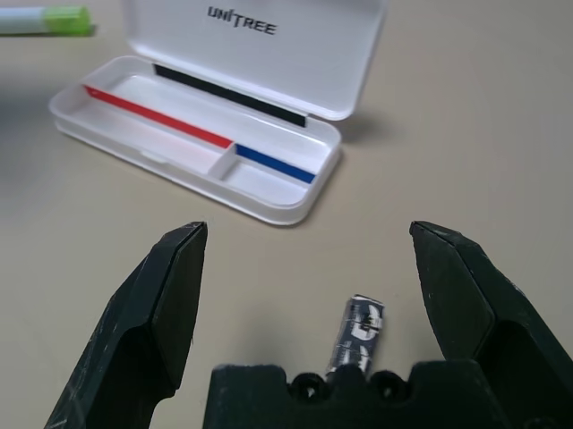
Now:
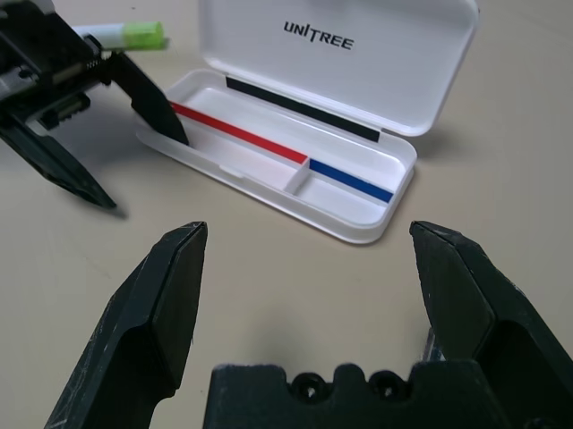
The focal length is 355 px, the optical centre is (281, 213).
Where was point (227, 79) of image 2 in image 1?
[155, 66]
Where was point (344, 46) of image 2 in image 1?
[267, 31]
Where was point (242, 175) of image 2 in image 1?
[164, 161]
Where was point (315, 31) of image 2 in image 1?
[239, 17]
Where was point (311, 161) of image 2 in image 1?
[237, 146]
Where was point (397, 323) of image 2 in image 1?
[314, 299]
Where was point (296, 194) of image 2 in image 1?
[223, 179]
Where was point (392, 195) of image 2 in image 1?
[315, 176]
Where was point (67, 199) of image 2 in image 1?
out of view
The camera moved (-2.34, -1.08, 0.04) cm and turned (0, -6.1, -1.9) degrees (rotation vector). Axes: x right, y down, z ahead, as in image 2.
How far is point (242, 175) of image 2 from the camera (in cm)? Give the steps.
Same point in image 1: (164, 161)
Lens distortion: small
Corrected for the turn = (164, 161) rotated by (0, 6.1, 1.9) degrees = (206, 159)
Parallax in x = 206 - 242 = -36 px
Pixels from centre = 206 - 281 = -75 px
Depth = (focal length * move right - pixels from centre * move ahead) / parallax = (355 * (-2.34) - (-75) * 0.04) / (-36) = (-830.7 - (-3)) / (-36) = -827.7 / (-36) = 23.0 cm
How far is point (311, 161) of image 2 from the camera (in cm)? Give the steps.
Same point in image 1: (237, 146)
Lens distortion: small
Corrected for the turn = (237, 146) rotated by (0, 6.1, 1.9) degrees = (277, 146)
Parallax in x = 277 - 311 = -34 px
Pixels from centre = 277 - 281 = -4 px
Depth = (focal length * move right - pixels from centre * move ahead) / parallax = (355 * (-2.34) - (-4) * 0.04) / (-34) = (-830.7 - (-0.16)) / (-34) = -830.54 / (-34) = 24.4 cm
